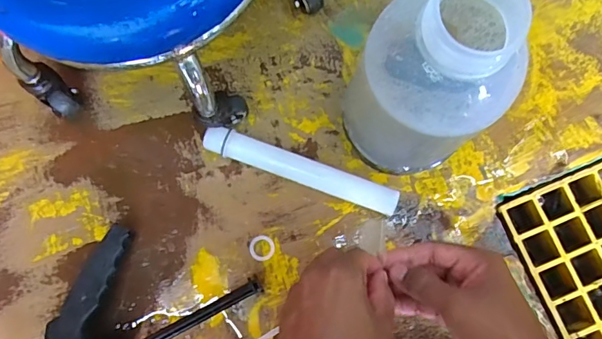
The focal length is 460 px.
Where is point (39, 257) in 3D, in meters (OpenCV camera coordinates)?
(-0.281, 0.094, 0.489)

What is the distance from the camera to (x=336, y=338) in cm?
27.4

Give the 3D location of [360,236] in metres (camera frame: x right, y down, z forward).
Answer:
(0.065, 0.073, 0.493)

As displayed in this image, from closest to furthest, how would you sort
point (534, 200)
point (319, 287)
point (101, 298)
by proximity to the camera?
point (319, 287) → point (101, 298) → point (534, 200)

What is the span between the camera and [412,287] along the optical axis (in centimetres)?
34.1

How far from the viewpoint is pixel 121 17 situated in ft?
1.09

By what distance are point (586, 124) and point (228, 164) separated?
40.4 centimetres

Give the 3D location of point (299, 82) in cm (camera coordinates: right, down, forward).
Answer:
(-0.2, -10.0, 52.3)

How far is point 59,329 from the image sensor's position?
444 millimetres

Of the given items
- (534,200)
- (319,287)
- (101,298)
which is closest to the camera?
(319,287)

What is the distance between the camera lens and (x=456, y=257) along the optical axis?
347mm

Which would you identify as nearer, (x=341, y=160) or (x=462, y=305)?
(x=462, y=305)

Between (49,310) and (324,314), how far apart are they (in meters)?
0.35

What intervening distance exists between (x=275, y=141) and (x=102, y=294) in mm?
236

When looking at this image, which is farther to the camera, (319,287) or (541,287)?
(541,287)

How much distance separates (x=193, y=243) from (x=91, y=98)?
0.672 feet

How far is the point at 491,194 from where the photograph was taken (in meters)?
0.50

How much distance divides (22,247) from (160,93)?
223mm

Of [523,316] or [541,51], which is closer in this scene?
[523,316]

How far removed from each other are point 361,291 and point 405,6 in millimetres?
202

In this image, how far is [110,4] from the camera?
0.34 meters

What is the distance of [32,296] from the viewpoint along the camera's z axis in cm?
48.2

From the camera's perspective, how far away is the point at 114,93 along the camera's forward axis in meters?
0.52
